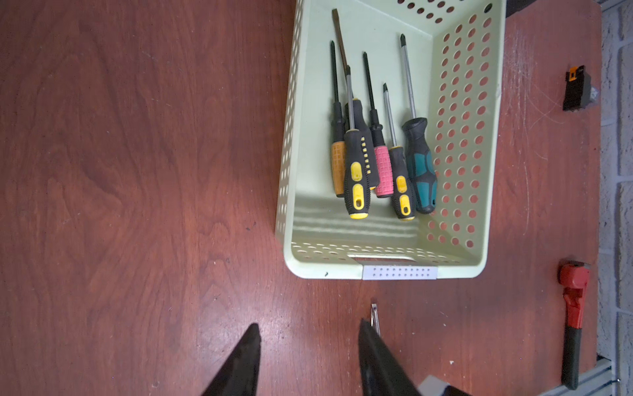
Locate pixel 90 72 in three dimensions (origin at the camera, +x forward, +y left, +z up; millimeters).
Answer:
(186, 185, 103)

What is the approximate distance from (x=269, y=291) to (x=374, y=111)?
226mm

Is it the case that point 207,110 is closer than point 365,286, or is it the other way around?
point 207,110

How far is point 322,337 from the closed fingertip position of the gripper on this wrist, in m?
0.186

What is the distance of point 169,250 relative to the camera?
0.205 m

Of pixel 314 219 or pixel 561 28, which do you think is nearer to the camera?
pixel 314 219

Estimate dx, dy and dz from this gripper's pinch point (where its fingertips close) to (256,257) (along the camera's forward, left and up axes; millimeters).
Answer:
(136, 56, -1)

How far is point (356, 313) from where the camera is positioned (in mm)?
270

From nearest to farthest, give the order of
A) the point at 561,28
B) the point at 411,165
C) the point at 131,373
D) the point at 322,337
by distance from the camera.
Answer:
the point at 131,373 < the point at 322,337 < the point at 411,165 < the point at 561,28

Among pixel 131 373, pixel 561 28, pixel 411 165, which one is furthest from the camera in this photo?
pixel 561 28

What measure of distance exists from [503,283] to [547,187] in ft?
0.635

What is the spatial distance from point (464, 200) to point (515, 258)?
229 millimetres

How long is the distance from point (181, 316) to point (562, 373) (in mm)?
670

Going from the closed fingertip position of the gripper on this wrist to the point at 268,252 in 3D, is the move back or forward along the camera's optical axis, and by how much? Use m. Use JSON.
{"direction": "forward", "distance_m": 0.140}

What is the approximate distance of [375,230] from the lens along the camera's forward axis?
0.910 ft

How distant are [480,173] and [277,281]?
24.2cm

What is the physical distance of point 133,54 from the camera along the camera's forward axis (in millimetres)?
196

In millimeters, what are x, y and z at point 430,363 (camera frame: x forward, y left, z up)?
(312, -167, -210)

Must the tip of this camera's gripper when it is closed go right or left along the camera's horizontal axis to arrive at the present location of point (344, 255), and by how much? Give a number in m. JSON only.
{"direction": "right", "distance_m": 0.030}

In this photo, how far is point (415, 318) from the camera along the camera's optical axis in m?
0.301

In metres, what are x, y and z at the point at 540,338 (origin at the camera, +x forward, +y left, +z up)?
(0.399, -0.414, -0.226)

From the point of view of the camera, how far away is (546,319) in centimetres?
40.4

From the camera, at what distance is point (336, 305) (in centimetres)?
26.1

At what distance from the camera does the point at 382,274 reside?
182 mm

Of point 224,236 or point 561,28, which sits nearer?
point 224,236

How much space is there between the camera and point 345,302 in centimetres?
26.5

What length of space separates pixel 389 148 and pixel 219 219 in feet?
0.710
